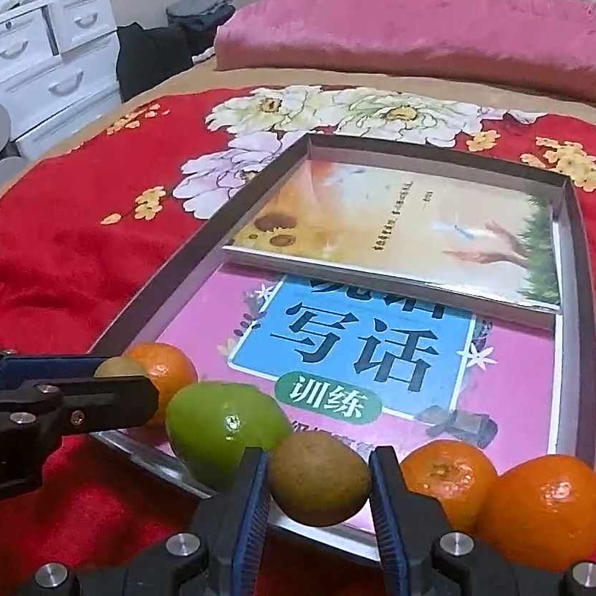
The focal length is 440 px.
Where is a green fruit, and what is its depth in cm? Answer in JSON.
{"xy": [212, 419], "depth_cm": 15.4}
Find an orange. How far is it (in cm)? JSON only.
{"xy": [544, 513], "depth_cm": 10.6}
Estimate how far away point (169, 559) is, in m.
0.073
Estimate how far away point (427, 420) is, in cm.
19.2
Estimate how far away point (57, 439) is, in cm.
10.5
